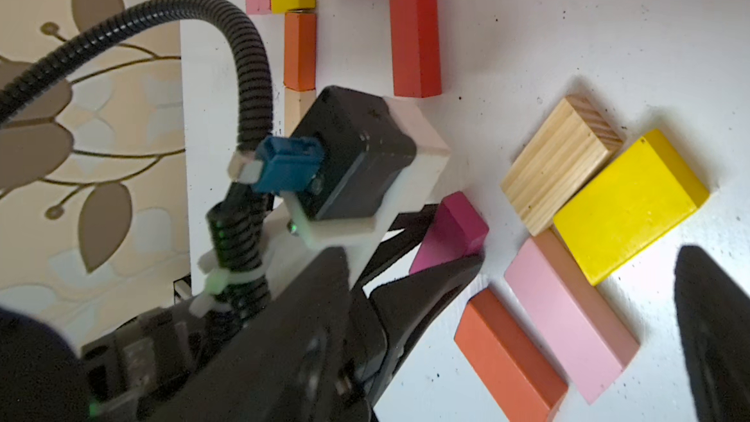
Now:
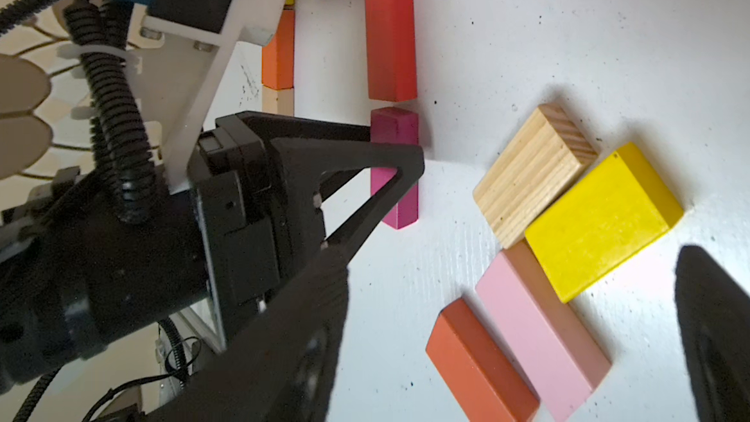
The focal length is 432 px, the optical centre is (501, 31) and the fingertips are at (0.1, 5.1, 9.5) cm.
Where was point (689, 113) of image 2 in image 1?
[712, 99]
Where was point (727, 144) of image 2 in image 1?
out of view
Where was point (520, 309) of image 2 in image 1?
[549, 294]
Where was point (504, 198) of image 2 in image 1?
[532, 186]
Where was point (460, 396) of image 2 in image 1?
[490, 383]
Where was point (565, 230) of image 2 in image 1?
[593, 215]
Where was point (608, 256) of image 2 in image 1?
[637, 238]
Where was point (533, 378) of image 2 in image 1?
[563, 361]
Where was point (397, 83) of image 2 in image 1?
[421, 81]
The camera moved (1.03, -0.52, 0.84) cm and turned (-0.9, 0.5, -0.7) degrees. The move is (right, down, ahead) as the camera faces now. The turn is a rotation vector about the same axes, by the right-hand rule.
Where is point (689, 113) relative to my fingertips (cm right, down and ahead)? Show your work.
In image 1: (712, 99)
Lens distortion: small
With the camera's turn undone = (712, 99) rotated by (0.9, -0.5, 0.7) degrees = (706, 94)
Shift in y = 94 - 113 = -19 px
Pixels from centre = 94 - 31 = 63 px
Depth = (focal length * move down - pixels from centre * move ahead) / shift = (432 * (-0.52) - 63 * 0.84) / (-19) = (-224.64 - 52.92) / (-19) = -277.56 / (-19) = 14.6 cm
Right of the camera ~ 6.3 cm
Down from the camera ~ 2.6 cm
Offset = (right, down, depth) - fingertips = (6.3, 2.6, 14.6) - (0.1, 5.1, 9.5) = (6.2, -2.5, 5.1) cm
Is that point where the fingertips would close? no
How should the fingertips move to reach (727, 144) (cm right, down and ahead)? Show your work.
In image 1: out of view, so can't triangulate
Depth by eye ~ 14.5 cm
Right of the camera ~ 7.6 cm
Down from the camera ~ 3.5 cm
Offset = (right, down, depth) - fingertips = (7.6, 3.5, 14.5) - (0.1, 5.1, 9.5) = (7.5, -1.6, 5.0) cm
Is that point where the fingertips would close? no
